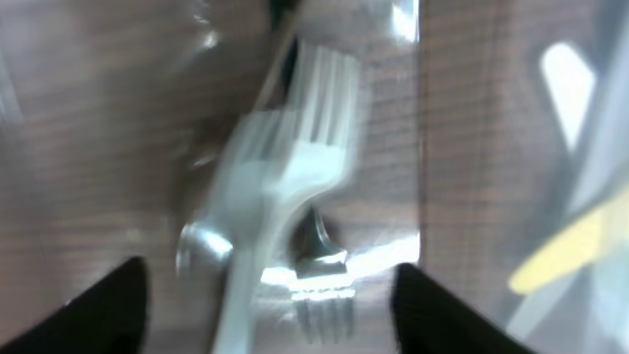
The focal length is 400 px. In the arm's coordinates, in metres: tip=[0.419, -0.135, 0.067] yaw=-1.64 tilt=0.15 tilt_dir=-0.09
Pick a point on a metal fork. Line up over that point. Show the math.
Metal fork: pixel (321, 289)
Spot straight below the gripper: (270, 166)
Gap right in the picture ≈ 0.025 m
Gap up in the picture ≈ -0.061 m
Picture right, in the arm's axes = (cos(yaw), sin(yaw)) = (cos(-1.64), sin(-1.64)) = (-0.069, -0.998)
Picture up, in the arm's axes = (-sin(yaw), cos(yaw)) = (0.998, -0.069)
Move = gap right × picture right + gap up × picture up = 0.025 × (-0.069, -0.998) + (-0.061) × (0.998, -0.069) = (-0.063, -0.021) m
Target = tip + move = (0.419, -0.135) + (-0.063, -0.021) = (0.356, -0.156) m
Distance to move = √((-0.063)² + (-0.021)²) = 0.066 m
Already lined up (within 0.02 m)? 0.066 ≥ 0.02, so no
